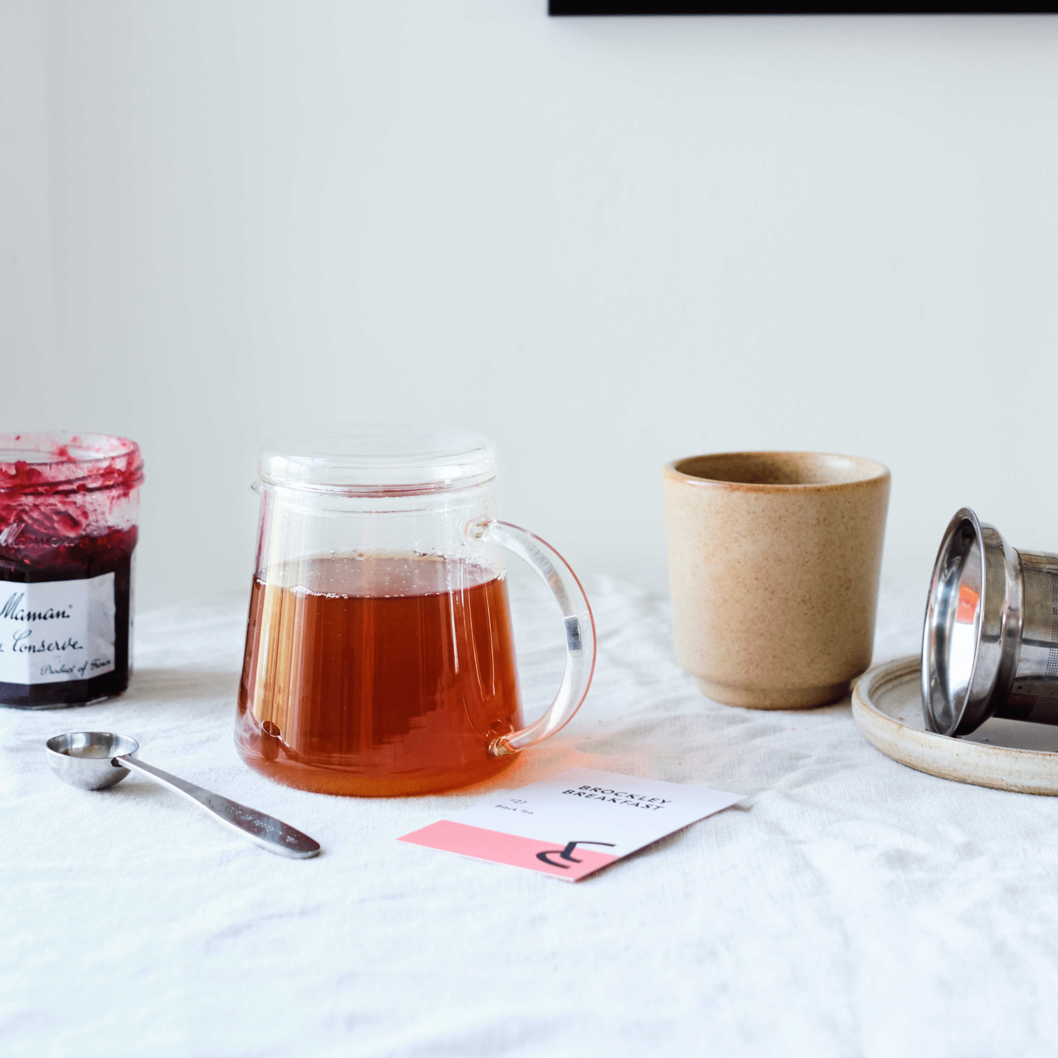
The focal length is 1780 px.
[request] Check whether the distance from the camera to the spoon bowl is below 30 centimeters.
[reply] Nope
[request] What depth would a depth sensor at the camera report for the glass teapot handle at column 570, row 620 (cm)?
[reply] 58.0
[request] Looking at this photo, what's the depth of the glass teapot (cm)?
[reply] 57.4
